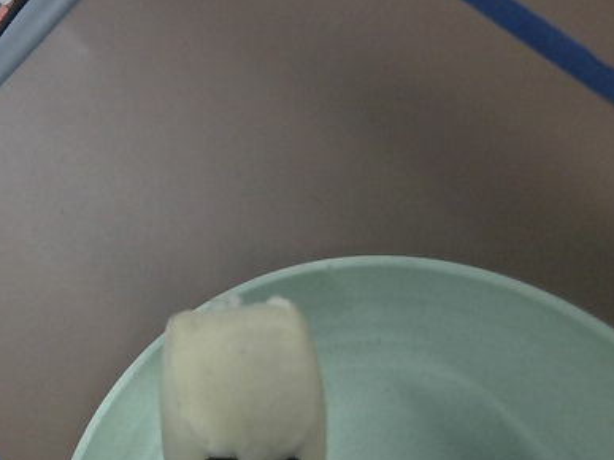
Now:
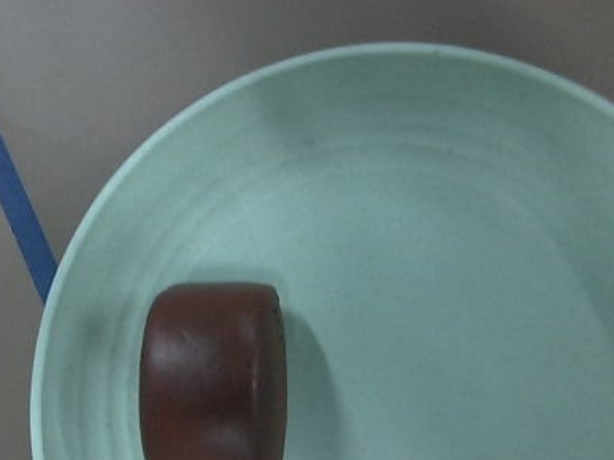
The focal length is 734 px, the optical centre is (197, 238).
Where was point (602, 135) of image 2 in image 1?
[509, 301]
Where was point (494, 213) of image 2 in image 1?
[438, 391]
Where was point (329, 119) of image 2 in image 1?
hidden
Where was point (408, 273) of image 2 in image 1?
out of view
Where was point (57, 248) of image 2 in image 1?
out of view
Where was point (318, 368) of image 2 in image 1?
out of view
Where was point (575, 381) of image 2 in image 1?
out of view
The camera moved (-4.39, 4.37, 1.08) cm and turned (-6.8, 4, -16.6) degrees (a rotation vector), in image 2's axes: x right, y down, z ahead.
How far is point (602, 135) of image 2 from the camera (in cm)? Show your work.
Match in image 1: (509, 301)
Lens distortion: small
Without the rotation = (509, 301) rotated by (6.8, -4, 16.6) degrees = (431, 291)
Shift in x = 431 − 602 = -171 px
Pixels from centre = 431 − 197 = 234 px
Depth = (focal length × move right − pixels from centre × move ahead) ÷ shift = (734 × (-4.39) − 234 × 1.08) ÷ (-171) = (-3222.26 − 252.72) ÷ (-171) = -3474.98 ÷ (-171) = 20.3 cm
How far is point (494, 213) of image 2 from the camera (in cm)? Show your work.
Match in image 1: (438, 391)
Lens distortion: small
Without the rotation = (438, 391) rotated by (6.8, -4, 16.6) degrees = (339, 353)
Shift in x = 339 − 494 = -155 px
Pixels from centre = 339 − 197 = 142 px
Depth = (focal length × move right − pixels from centre × move ahead) ÷ shift = (734 × (-4.39) − 142 × 1.08) ÷ (-155) = (-3222.26 − 153.36) ÷ (-155) = -3375.62 ÷ (-155) = 21.8 cm
